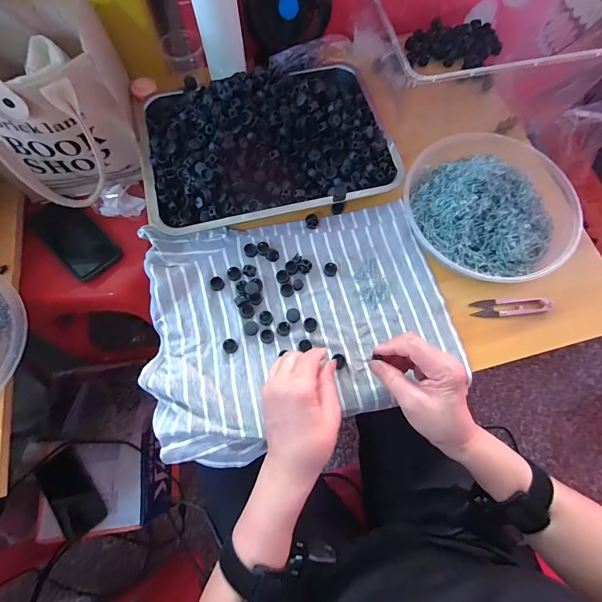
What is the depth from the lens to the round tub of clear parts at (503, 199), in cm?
44.6
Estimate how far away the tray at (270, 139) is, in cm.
47.2
